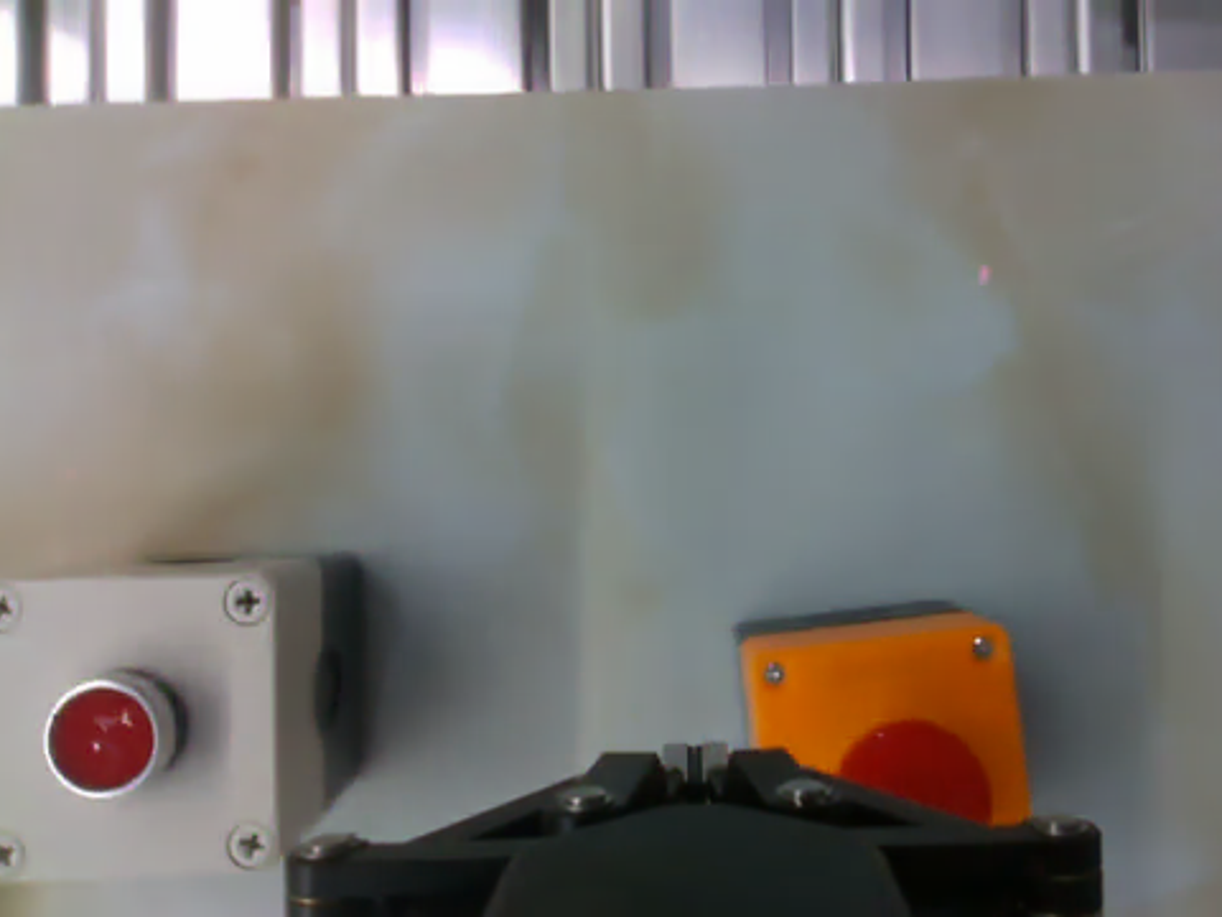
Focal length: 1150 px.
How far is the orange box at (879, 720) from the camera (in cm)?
31.2
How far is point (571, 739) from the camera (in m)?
0.370
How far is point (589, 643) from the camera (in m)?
0.371
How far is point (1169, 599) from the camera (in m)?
0.381
